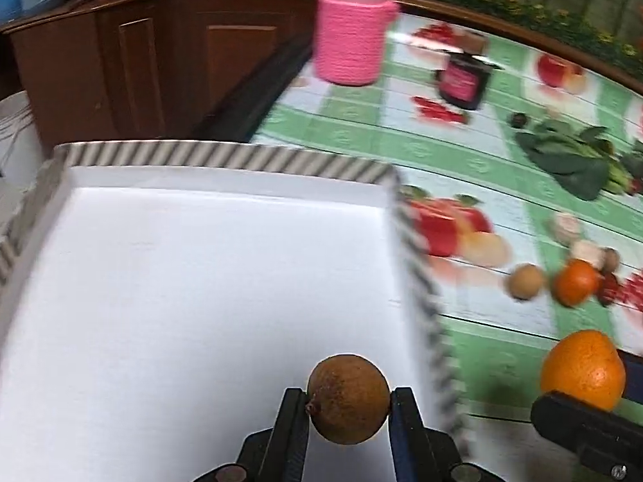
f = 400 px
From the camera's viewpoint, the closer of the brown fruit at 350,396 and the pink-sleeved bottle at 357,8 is the brown fruit.
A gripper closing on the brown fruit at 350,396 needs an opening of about 0.023 meters.
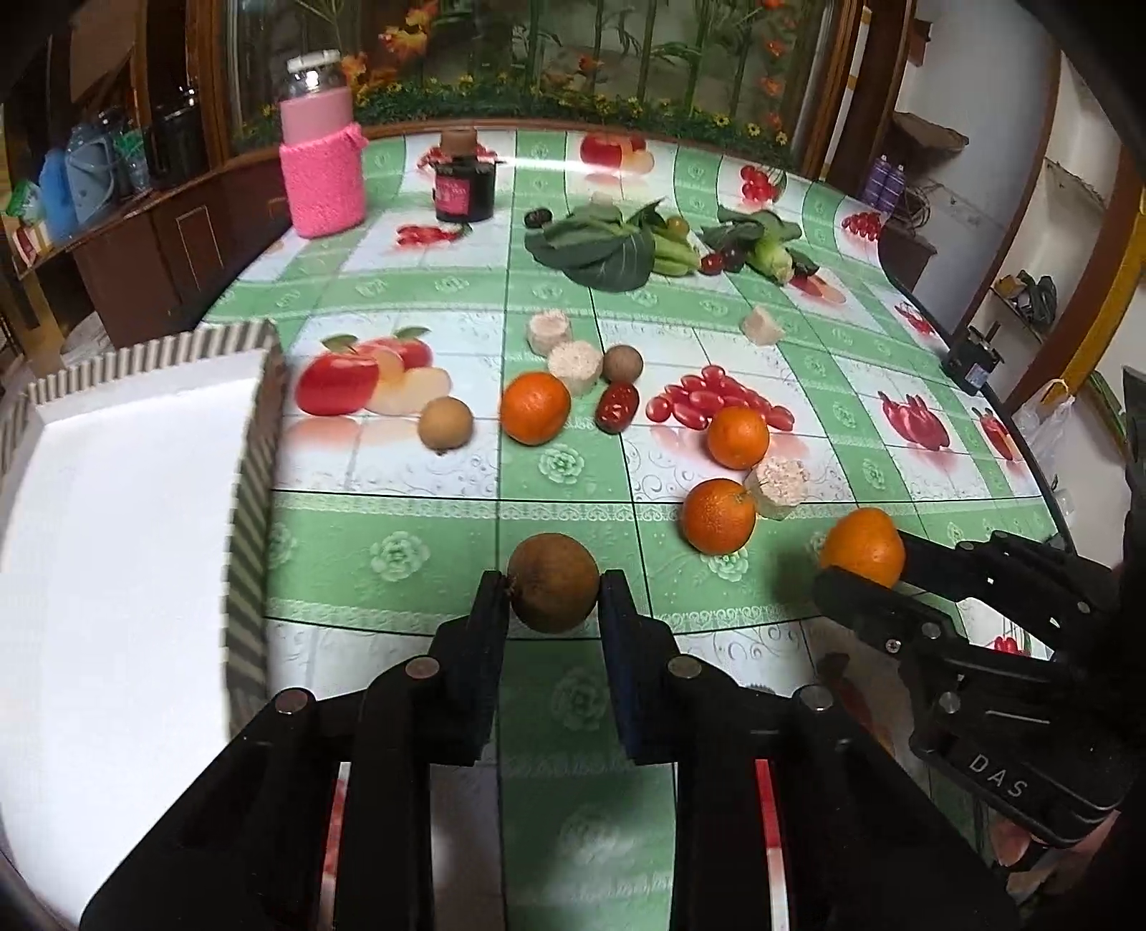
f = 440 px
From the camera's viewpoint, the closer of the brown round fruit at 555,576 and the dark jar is the brown round fruit.
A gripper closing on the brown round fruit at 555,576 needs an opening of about 0.024 meters.
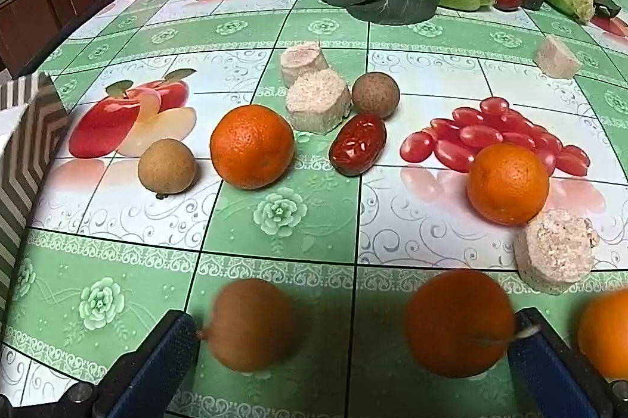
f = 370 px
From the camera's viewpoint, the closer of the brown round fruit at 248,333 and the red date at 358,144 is the brown round fruit.
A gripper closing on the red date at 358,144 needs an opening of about 0.018 meters.
